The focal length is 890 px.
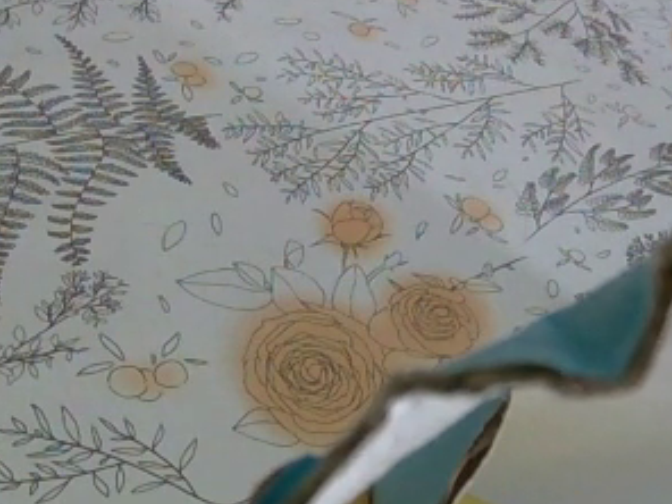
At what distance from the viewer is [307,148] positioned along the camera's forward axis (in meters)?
0.29

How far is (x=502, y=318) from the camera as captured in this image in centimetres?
26.3

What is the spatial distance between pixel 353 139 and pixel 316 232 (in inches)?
1.87

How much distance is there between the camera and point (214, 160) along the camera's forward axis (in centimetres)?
27.7

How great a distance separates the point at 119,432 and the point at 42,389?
0.02 meters

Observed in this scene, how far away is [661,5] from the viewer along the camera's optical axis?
0.43 meters

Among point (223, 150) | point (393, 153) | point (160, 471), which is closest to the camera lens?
point (160, 471)

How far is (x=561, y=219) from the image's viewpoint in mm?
300

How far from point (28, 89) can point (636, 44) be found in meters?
0.27

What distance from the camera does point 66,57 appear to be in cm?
29.1

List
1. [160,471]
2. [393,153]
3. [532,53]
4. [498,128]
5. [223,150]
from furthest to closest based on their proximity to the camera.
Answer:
1. [532,53]
2. [498,128]
3. [393,153]
4. [223,150]
5. [160,471]

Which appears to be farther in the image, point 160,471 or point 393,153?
point 393,153

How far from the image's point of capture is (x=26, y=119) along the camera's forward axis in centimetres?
26.8

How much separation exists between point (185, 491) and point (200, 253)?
2.83 inches

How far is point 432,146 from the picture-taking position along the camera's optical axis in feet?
1.01

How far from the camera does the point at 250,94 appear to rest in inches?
11.95

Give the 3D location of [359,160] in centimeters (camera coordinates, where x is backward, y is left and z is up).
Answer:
(-29.5, -0.8, 3.1)

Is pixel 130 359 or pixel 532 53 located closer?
pixel 130 359

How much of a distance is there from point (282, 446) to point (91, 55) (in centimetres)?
15.3

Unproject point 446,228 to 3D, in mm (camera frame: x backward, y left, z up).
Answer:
(-283, -35, 8)

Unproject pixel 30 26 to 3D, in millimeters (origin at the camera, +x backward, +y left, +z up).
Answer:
(-298, 103, 77)

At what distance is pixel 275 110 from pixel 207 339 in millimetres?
100

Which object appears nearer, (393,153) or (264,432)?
(264,432)
